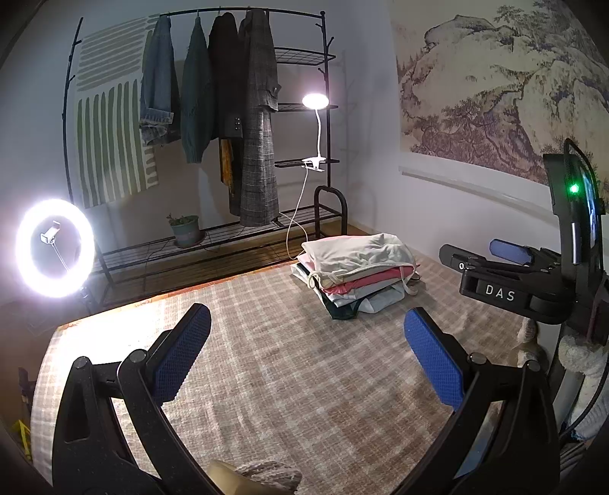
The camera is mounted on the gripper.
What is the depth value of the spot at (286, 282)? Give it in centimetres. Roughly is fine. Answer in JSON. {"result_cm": 57}
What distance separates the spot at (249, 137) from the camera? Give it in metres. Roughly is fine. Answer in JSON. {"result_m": 0.79}
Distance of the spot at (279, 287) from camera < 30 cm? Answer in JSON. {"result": false}
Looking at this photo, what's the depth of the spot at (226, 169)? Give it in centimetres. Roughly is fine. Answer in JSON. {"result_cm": 94}
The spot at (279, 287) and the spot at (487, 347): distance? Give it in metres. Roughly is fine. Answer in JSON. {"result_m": 0.49}
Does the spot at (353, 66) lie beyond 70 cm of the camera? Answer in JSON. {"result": true}
